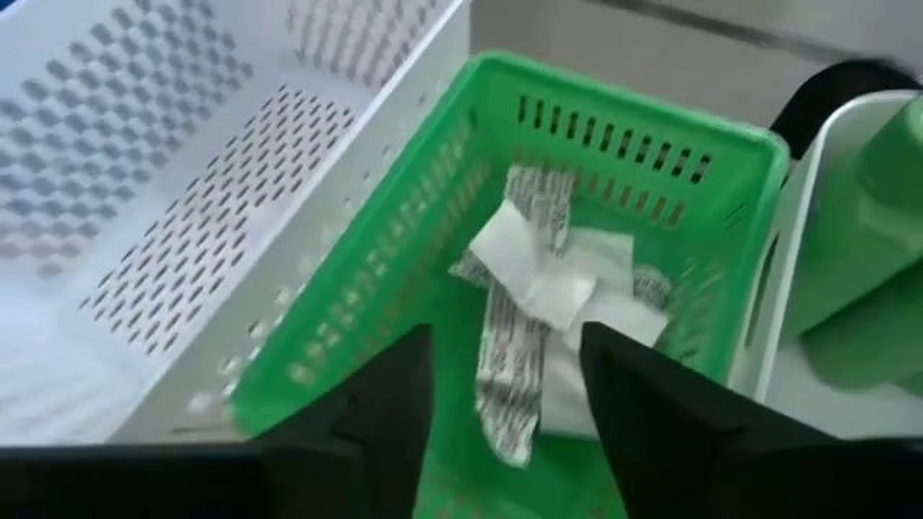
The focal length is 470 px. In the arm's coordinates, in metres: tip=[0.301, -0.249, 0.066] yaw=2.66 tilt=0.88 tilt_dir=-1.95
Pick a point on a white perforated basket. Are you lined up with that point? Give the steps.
White perforated basket: pixel (173, 172)
Spot straight below the gripper: (523, 398)
Error right in the picture ≈ -0.166 m
Error up in the picture ≈ 0.113 m
Picture right, in the arm's axes = (cos(yaw), sin(yaw)) = (cos(2.66), sin(2.66)) = (-0.886, 0.463)
Picture up, in the arm's axes = (-sin(yaw), cos(yaw)) = (-0.463, -0.886)
Move = error right × picture right + error up × picture up = -0.166 × (-0.886, 0.463) + 0.113 × (-0.463, -0.886) = (0.095, -0.177) m
Target = tip + move = (0.301, -0.249) + (0.095, -0.177) = (0.396, -0.426) m
Distance to move = √(0.095² + (-0.177)²) = 0.201 m
Lined up (within 0.02 m)? 0.201 ≥ 0.02, so no
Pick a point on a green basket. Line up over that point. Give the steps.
Green basket: pixel (433, 229)
Spot straight below the gripper: (523, 398)
Error right in the picture ≈ -0.031 m
Error up in the picture ≈ 0.063 m
Picture right, in the arm's axes = (cos(yaw), sin(yaw)) = (cos(2.66), sin(2.66)) = (-0.886, 0.463)
Picture up, in the arm's axes = (-sin(yaw), cos(yaw)) = (-0.463, -0.886)
Move = error right × picture right + error up × picture up = -0.031 × (-0.886, 0.463) + 0.063 × (-0.463, -0.886) = (-0.002, -0.070) m
Target = tip + move = (0.301, -0.249) + (-0.002, -0.070) = (0.299, -0.319) m
Distance to move = √((-0.002)² + (-0.070)²) = 0.070 m
Already lined up (within 0.02 m)? 0.070 ≥ 0.02, so no
